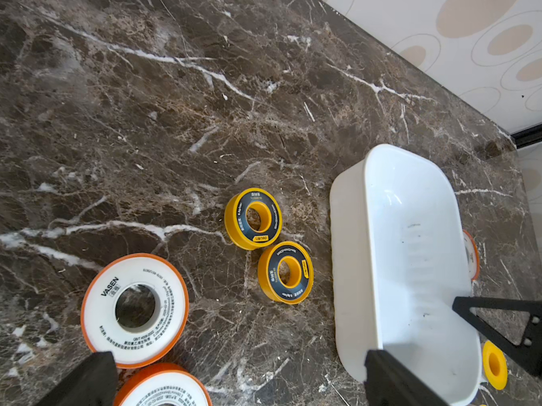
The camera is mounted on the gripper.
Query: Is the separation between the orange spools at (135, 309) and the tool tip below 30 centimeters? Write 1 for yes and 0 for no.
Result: 1
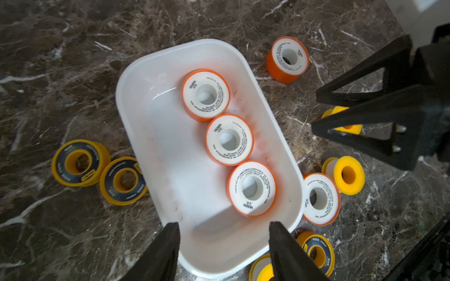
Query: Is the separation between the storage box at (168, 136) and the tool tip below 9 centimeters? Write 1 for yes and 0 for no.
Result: 0
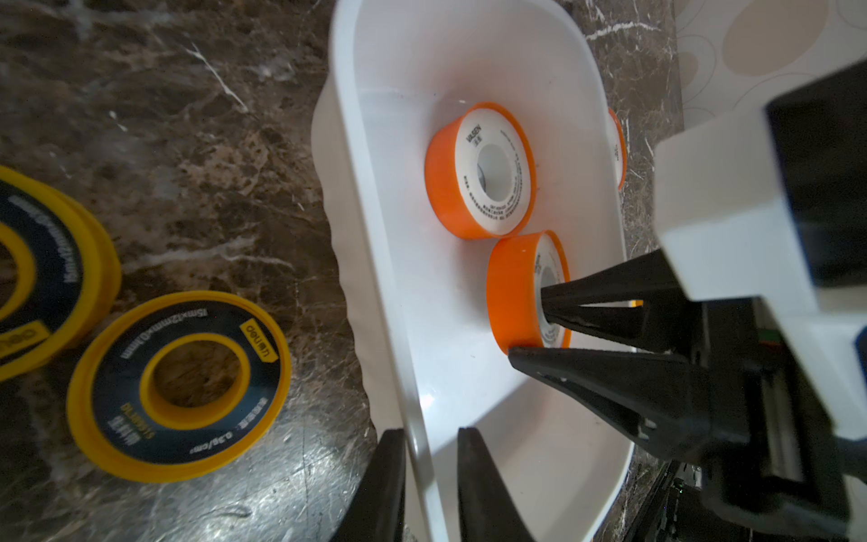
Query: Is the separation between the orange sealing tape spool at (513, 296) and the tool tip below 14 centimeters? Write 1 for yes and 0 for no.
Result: 1
